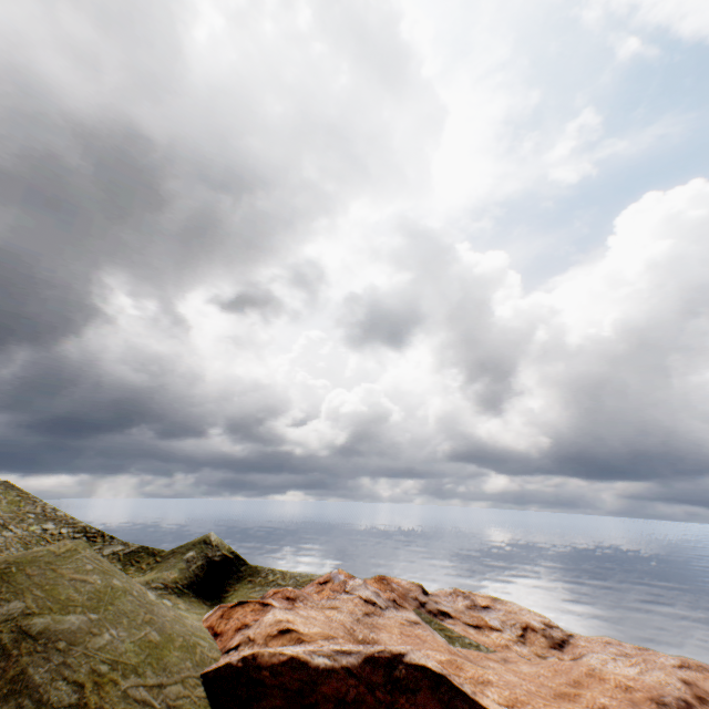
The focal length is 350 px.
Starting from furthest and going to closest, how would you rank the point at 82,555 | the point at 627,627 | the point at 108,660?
the point at 627,627 → the point at 82,555 → the point at 108,660

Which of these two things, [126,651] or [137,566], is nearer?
[126,651]

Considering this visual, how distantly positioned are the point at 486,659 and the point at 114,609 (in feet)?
84.8

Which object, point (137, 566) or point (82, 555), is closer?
point (82, 555)

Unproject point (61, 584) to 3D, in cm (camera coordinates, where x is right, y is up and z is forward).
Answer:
(-1338, -1050, 1619)

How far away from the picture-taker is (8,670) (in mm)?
12062

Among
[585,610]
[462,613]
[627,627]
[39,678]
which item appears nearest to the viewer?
[39,678]

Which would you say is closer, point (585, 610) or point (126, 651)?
point (126, 651)

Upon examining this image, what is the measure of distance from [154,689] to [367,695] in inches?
356

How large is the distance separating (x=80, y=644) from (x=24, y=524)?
3475cm

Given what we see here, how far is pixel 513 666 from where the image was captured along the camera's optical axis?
2742 cm

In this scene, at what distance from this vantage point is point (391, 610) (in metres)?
28.4

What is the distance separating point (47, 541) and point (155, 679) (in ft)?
109

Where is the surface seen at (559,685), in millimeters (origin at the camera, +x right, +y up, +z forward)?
(14293, -23000, 24656)

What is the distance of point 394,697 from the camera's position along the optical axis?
16.1 metres

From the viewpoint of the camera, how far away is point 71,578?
16.7 m

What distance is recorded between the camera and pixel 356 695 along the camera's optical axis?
1612 centimetres

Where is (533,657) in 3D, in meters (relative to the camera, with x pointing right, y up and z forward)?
(15.87, -26.88, 31.45)

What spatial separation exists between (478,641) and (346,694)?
19911 millimetres

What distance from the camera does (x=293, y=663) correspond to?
54.6 feet

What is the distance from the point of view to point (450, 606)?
35.2m

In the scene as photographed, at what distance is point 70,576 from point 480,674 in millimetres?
22366

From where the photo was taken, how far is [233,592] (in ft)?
106
